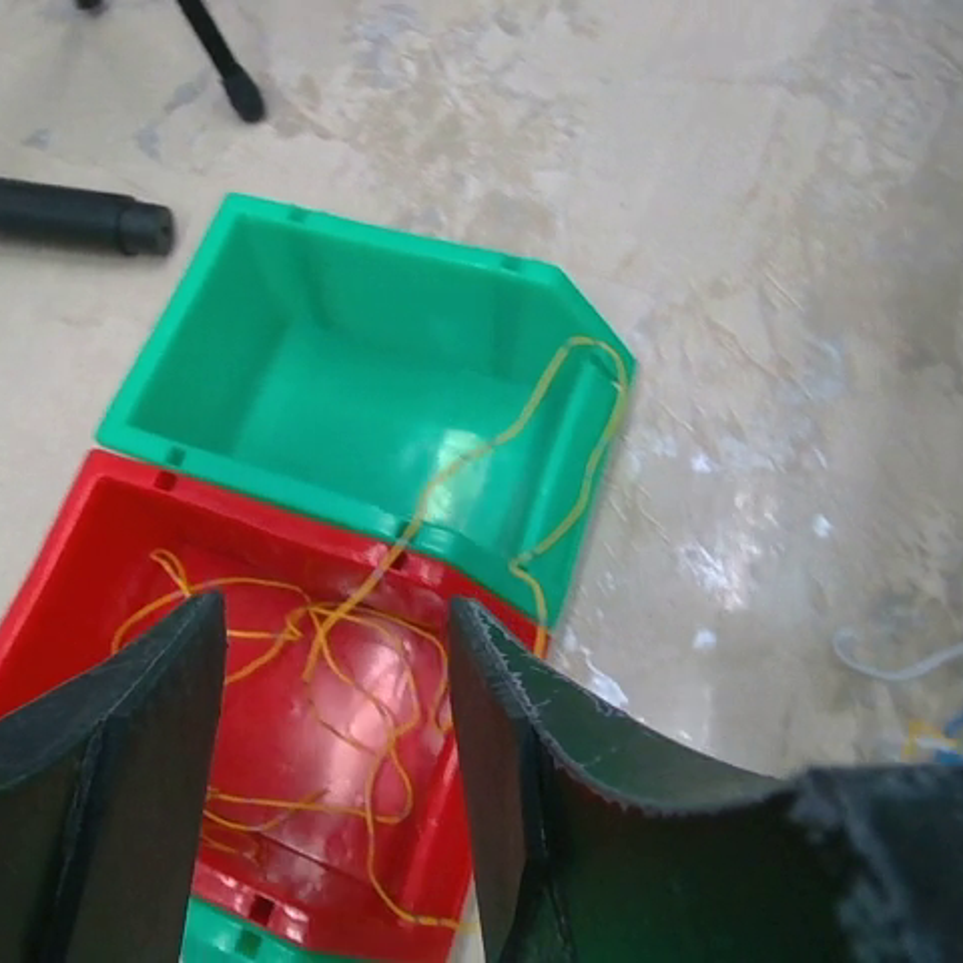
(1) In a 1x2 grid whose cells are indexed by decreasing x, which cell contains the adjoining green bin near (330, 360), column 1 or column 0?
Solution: column 1
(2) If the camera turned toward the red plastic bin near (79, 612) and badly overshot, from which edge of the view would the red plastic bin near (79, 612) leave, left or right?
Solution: right
